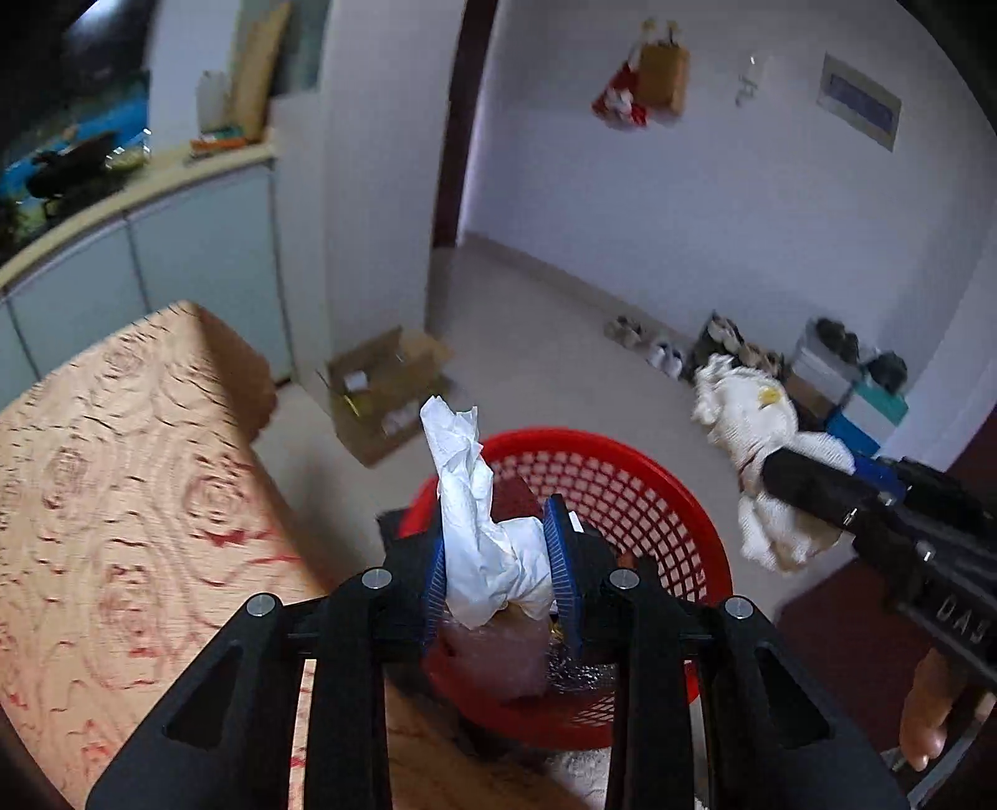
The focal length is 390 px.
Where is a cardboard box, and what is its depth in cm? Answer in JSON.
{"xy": [375, 420], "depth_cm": 91.3}
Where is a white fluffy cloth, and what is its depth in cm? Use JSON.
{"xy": [746, 409], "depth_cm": 12.6}
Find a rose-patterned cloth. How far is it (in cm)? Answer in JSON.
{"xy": [185, 518], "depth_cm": 16.0}
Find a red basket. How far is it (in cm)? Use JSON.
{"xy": [645, 513], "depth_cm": 26.8}
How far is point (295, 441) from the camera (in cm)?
101.0
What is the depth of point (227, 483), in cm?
18.3
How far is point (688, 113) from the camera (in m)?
1.097
